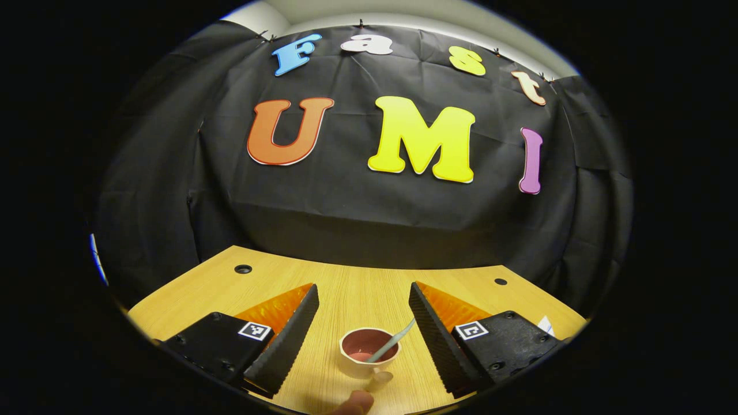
[INFO] depth order the spot at (317, 104) vs the tan cup located at (369, 353) - farther: the spot at (317, 104)
[INFO] viewer distance to the spot at (256, 204): 511 mm
[INFO] camera range to the spot at (284, 95): 468 mm
[INFO] the spot at (489, 151) depth (from camera): 508 mm
[INFO] the spot at (415, 123) camera depth: 500 mm
